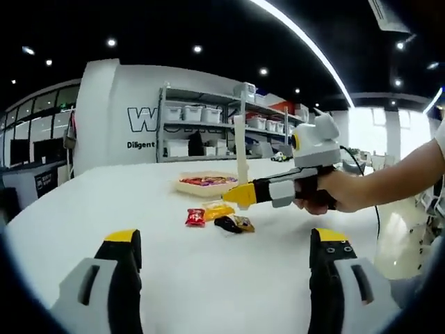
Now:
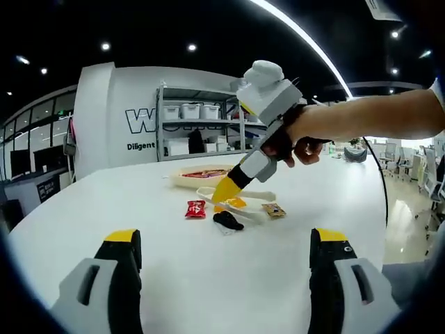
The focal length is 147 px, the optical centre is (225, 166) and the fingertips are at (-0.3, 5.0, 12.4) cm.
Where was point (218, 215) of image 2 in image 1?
[218, 219]
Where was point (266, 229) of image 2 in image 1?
[266, 235]
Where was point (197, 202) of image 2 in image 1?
[197, 210]
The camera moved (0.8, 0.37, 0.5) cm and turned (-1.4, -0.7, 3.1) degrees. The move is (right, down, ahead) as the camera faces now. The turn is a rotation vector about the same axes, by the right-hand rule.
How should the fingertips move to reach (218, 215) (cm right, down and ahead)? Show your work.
Same point in image 1: (218, 219)
Lens distortion: small
With the camera's turn undone = (218, 219) rotated by (1.4, 0.7, -3.1) degrees = (223, 215)
Parallax in x = 223 - 218 = 5 px, too small to triangulate
Depth by eye ~ 19.6 cm
Right of the camera ~ -0.9 cm
Down from the camera ~ 6.8 cm
Offset = (right, down, depth) - fingertips = (-0.9, 6.8, 19.6) - (-0.3, 5.0, 12.4) = (-0.6, 1.8, 7.2) cm
Is that point where the fingertips would close? no
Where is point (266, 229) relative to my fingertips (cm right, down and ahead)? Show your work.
Same point in image 1: (266, 235)
Lens distortion: too large to triangulate
Depth by eye ~ 17.3 cm
Right of the camera ~ 5.4 cm
Down from the camera ~ 8.1 cm
Offset = (right, down, depth) - fingertips = (5.4, 8.1, 17.3) - (-0.3, 5.0, 12.4) = (5.7, 3.1, 4.9) cm
Is that point where the fingertips would close? no
